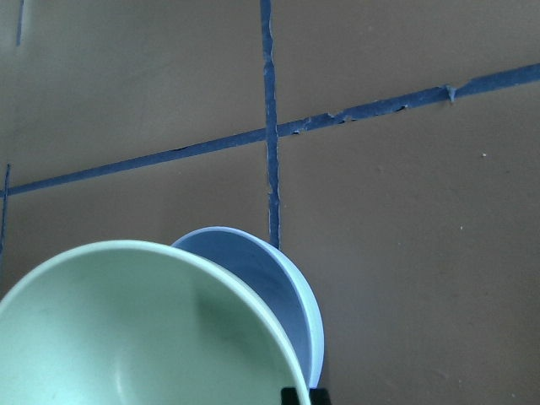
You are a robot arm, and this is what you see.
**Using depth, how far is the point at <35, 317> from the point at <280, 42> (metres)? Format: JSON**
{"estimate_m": 0.252}

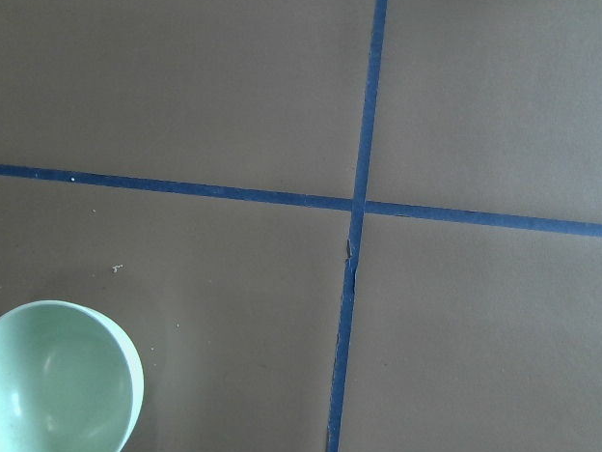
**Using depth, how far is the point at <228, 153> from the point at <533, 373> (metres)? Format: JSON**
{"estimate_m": 0.306}

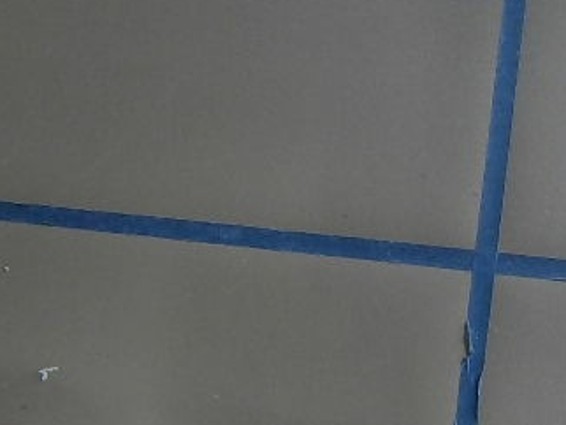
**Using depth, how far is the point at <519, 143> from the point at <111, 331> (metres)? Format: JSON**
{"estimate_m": 0.213}

